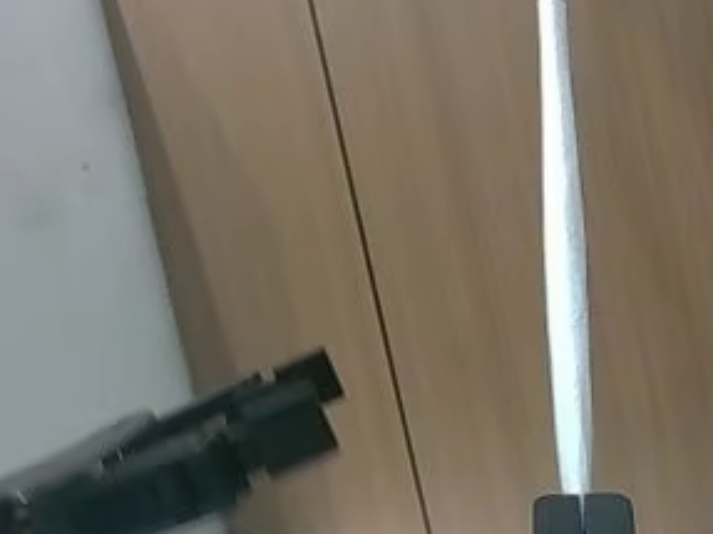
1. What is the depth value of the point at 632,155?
Looks like 461 millimeters.
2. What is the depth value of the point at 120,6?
Looks like 884 millimeters.
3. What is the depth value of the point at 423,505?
Looks like 684 millimeters.
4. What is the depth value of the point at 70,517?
Looks like 296 millimeters.
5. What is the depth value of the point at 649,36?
Looks like 438 millimeters.
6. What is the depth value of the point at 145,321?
Looks like 896 millimeters.
